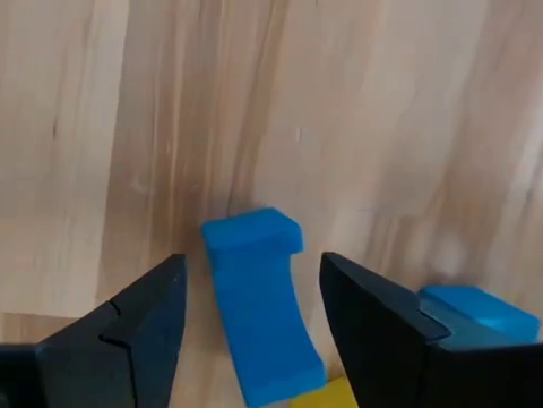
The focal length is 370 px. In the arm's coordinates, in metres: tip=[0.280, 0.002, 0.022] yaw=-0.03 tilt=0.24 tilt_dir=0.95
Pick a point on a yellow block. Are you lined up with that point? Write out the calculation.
Yellow block: pixel (341, 390)
Going straight down, the gripper lands at: (250, 259)
Error right in the image ~ 0.046 m
Error up in the image ~ -0.068 m
Image right, in the arm's axes = (cos(yaw), sin(yaw)) = (cos(-0.03), sin(-0.03)) = (1.000, -0.030)
Image up, in the arm's axes = (-sin(yaw), cos(yaw)) = (0.030, 1.000)
Move = error right * image right + error up * image up = 0.046 * (1.000, -0.030) + (-0.068) * (0.030, 1.000) = (0.044, -0.069) m
New position = tip + move = (0.280, 0.002) + (0.044, -0.069) = (0.324, -0.067) m
Distance to move = sqrt(0.044**2 + (-0.069)**2) = 0.082 m
Lined up (within 0.02 m)? 0.082 >= 0.02, so no
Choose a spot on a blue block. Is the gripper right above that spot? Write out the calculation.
Blue block: pixel (491, 312)
Going straight down, the gripper lands at: (250, 259)
Error right in the image ~ 0.100 m
Error up in the image ~ -0.028 m
Image right, in the arm's axes = (cos(yaw), sin(yaw)) = (cos(-0.03), sin(-0.03)) = (1.000, -0.030)
Image up, in the arm's axes = (-sin(yaw), cos(yaw)) = (0.030, 1.000)
Move = error right * image right + error up * image up = 0.100 * (1.000, -0.030) + (-0.028) * (0.030, 1.000) = (0.099, -0.031) m
New position = tip + move = (0.280, 0.002) + (0.099, -0.031) = (0.379, -0.029) m
Distance to move = sqrt(0.099**2 + (-0.031)**2) = 0.104 m
Lined up (within 0.02 m)? 0.104 >= 0.02, so no
